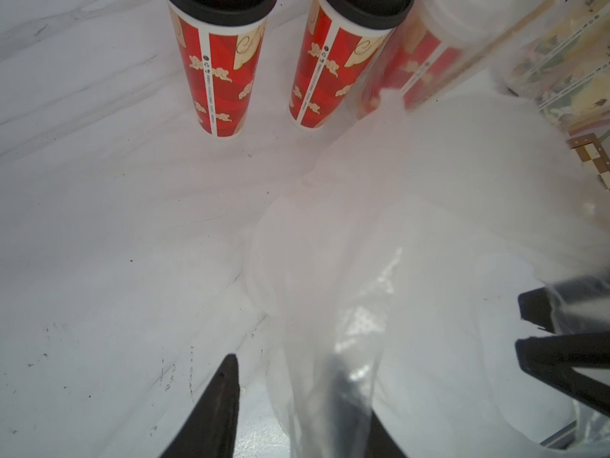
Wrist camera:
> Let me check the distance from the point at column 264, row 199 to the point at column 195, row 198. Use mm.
About 84 millimeters.
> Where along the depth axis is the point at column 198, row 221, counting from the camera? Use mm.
It's roughly 291 millimeters from the lens.
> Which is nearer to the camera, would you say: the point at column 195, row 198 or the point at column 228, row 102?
The point at column 228, row 102 is the nearer one.
